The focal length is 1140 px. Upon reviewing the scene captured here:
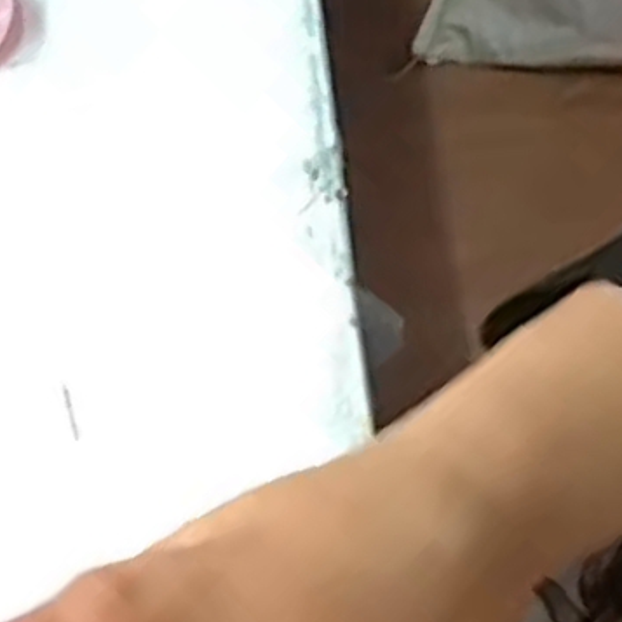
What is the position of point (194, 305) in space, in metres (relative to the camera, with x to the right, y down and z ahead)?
(-0.034, -0.002, 0.332)

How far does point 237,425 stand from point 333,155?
0.277 feet

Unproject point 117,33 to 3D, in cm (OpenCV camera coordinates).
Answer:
(-6.2, -8.8, 35.5)

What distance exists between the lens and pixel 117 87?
35.2 centimetres

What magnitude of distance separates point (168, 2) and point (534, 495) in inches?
7.95

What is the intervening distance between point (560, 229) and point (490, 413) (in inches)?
31.53

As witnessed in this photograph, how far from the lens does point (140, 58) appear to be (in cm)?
35.4

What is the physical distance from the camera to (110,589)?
187 mm

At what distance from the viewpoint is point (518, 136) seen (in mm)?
1065

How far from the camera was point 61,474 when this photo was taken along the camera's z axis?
321mm

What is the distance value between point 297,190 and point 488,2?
0.83m

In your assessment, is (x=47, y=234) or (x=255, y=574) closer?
(x=255, y=574)

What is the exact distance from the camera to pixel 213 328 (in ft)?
1.08

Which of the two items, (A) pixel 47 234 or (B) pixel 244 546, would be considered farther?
(A) pixel 47 234

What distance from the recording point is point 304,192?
33.7 cm

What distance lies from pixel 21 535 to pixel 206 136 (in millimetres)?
130

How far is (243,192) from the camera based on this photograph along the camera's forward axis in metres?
0.34

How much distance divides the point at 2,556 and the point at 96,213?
0.10m

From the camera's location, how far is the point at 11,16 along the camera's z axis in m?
0.35

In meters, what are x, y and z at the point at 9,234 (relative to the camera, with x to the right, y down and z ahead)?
(-0.093, -0.024, 0.343)
